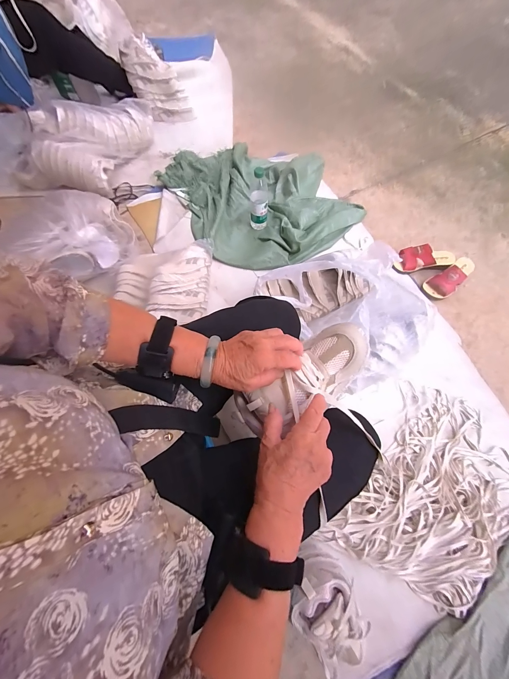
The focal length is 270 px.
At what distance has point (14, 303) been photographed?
0.717 feet

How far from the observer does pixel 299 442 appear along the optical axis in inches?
11.19

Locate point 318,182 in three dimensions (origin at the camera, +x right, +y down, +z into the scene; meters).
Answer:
(0.263, -0.649, 1.110)

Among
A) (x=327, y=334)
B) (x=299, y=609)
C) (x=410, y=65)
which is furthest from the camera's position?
(x=410, y=65)

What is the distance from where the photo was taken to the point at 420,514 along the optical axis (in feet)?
2.234

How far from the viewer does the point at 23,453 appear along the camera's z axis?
0.538ft

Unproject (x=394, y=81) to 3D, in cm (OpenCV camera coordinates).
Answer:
(74.4, -137.0, 142.7)

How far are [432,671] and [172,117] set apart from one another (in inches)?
80.47

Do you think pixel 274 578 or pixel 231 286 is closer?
pixel 274 578

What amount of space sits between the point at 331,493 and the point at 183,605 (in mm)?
217

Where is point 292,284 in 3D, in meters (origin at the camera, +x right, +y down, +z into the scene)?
(0.108, -0.160, 0.774)

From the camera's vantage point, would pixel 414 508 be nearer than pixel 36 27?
Yes

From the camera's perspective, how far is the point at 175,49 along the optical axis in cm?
150.3

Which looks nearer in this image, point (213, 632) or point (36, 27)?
point (213, 632)

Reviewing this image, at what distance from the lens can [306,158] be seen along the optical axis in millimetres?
1067

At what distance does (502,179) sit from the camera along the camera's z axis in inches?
48.00

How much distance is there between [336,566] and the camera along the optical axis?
54.9cm

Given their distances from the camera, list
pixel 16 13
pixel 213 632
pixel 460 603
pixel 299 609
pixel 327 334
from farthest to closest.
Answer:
pixel 16 13 → pixel 460 603 → pixel 299 609 → pixel 327 334 → pixel 213 632

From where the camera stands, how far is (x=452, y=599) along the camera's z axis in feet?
2.057

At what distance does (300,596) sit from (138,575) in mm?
475

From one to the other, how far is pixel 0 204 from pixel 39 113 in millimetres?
399

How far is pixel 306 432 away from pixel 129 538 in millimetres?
181

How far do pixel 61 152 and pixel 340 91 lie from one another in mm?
1419
